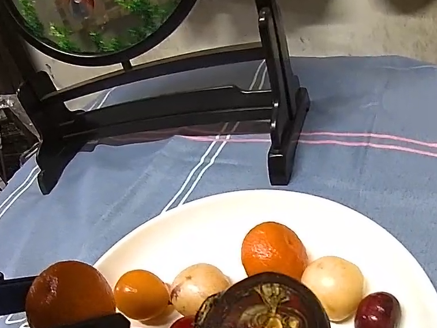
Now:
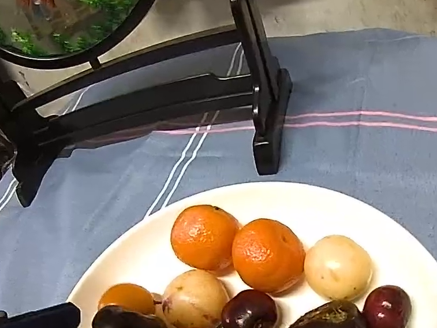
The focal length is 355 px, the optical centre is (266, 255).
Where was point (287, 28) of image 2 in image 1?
[311, 48]
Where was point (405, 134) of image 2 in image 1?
[410, 158]
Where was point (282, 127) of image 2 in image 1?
[297, 142]
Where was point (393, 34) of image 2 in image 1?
[409, 63]
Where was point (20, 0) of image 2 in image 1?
out of view
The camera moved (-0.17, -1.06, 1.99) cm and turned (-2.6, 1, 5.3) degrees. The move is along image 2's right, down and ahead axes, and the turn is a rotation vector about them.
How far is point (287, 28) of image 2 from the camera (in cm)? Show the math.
Same point in image 1: (311, 48)
Lens distortion: too large to triangulate
Depth ~ 83.2 cm
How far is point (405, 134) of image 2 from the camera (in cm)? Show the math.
Same point in image 1: (410, 158)
Lens distortion: too large to triangulate
Depth ~ 26.2 cm
